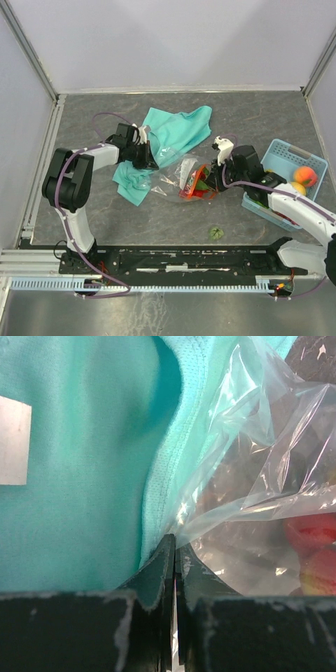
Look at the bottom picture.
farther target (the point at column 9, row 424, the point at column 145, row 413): point at column 145, row 413
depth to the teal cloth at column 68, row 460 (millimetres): 114
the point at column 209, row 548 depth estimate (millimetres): 176
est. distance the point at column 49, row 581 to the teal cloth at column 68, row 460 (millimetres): 53
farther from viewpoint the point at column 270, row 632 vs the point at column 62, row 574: point at column 62, row 574
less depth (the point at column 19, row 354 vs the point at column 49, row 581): point at column 19, row 354
